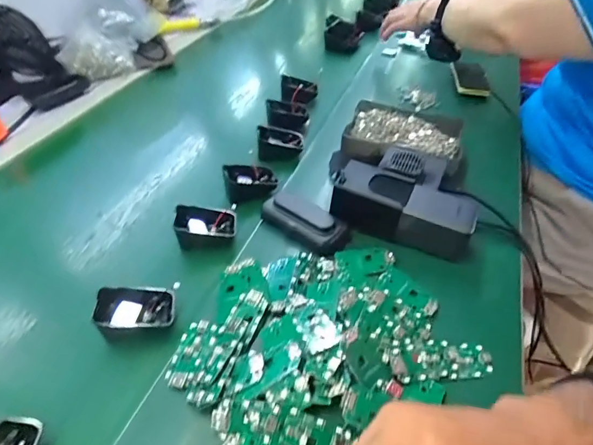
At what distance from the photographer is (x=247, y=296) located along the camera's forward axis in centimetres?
41.0

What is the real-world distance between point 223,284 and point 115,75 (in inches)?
23.75

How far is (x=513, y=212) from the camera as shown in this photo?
27.33 inches

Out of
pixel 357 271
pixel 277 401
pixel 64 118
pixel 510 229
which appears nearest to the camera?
pixel 277 401

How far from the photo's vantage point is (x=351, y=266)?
452 millimetres

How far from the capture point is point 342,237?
18.97 inches

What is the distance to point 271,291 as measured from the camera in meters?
0.425

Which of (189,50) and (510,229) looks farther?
(189,50)

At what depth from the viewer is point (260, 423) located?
0.324m

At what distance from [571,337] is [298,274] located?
60.7 centimetres

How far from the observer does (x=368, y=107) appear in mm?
642

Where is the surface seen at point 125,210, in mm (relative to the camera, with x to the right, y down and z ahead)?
(-219, -16, 546)

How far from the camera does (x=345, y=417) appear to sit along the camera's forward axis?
1.050 feet

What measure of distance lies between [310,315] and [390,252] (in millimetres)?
131

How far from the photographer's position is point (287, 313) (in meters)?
0.386

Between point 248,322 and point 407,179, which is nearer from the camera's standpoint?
point 248,322

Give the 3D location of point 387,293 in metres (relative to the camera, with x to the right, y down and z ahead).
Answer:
(0.090, 0.071, 0.415)

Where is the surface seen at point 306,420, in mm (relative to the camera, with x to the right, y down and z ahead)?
(8, 152, 323)

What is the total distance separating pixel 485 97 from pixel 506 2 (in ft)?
0.523

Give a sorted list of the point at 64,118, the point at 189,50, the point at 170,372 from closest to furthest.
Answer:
the point at 170,372, the point at 64,118, the point at 189,50

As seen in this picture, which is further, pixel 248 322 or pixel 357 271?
pixel 357 271

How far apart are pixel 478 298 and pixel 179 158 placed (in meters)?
0.455

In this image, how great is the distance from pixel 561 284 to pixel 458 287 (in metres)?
0.388
